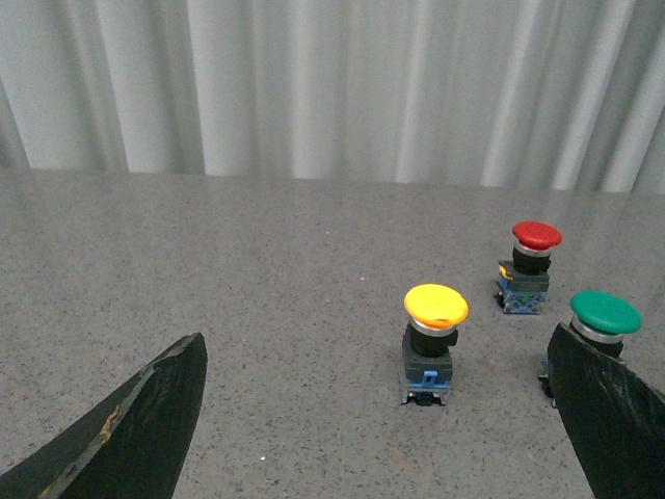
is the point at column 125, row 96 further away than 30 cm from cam yes
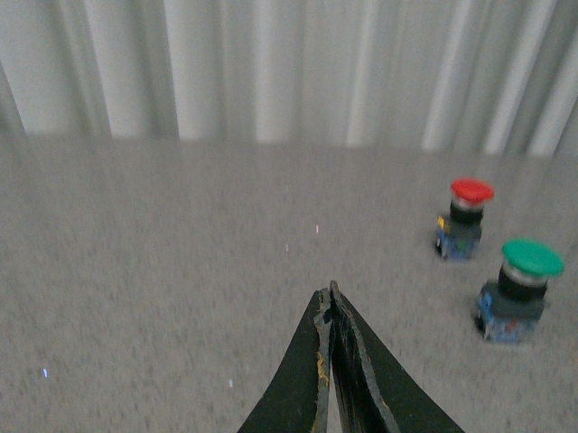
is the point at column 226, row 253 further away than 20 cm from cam yes
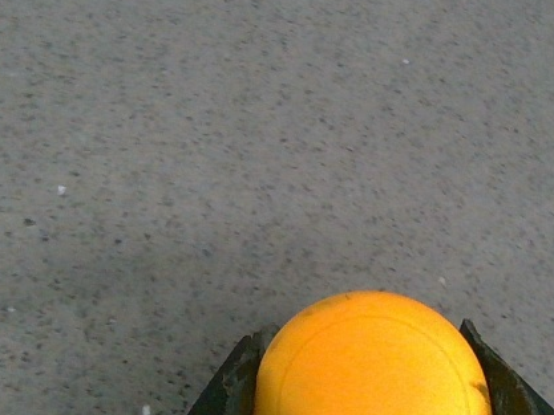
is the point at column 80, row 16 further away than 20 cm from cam yes
